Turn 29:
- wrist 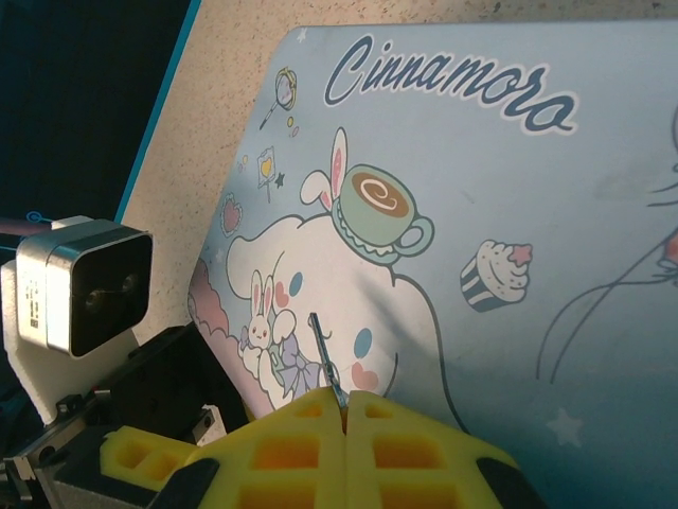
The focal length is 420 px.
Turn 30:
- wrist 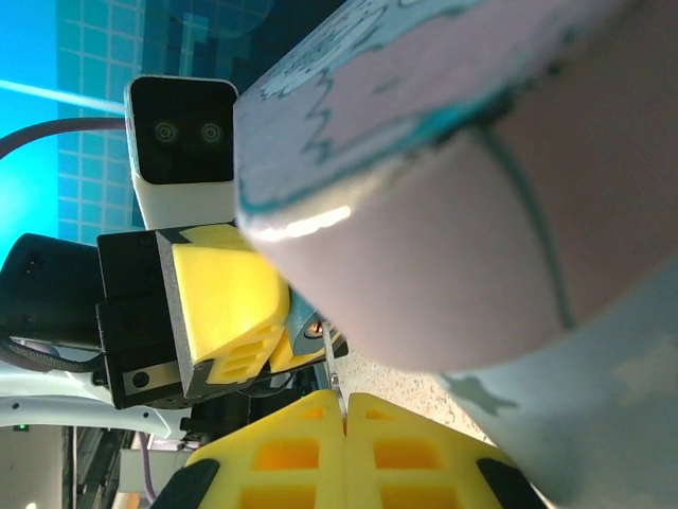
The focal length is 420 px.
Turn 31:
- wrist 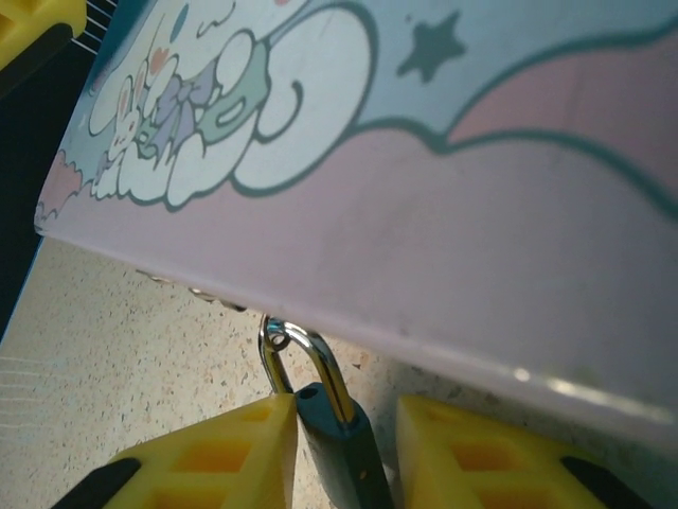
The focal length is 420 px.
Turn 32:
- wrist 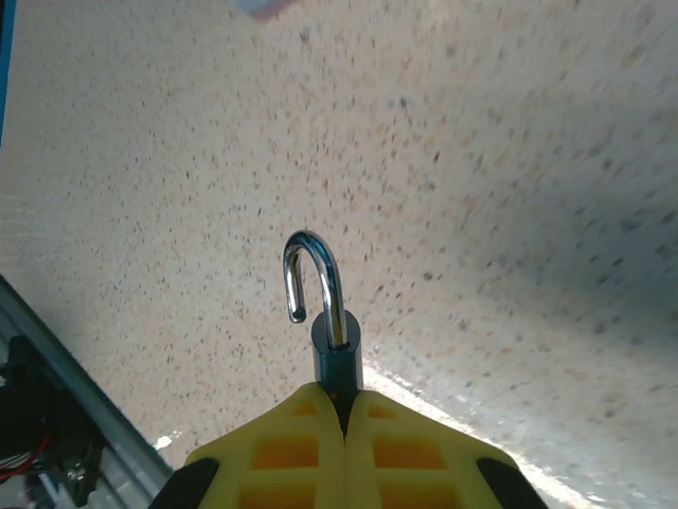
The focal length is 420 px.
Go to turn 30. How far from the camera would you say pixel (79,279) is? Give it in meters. 0.21
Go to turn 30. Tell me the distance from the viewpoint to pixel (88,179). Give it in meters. 0.65
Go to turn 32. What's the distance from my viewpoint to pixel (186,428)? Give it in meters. 0.27
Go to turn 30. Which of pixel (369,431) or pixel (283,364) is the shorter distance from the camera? pixel (369,431)
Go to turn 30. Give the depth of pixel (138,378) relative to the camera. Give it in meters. 0.16
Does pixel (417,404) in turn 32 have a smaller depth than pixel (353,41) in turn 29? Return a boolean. false
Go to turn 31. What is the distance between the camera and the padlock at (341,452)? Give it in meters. 0.08
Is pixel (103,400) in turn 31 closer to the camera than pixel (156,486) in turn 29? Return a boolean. false
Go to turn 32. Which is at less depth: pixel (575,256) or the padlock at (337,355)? padlock at (337,355)
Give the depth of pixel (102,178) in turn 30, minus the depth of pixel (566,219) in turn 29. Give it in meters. 0.58
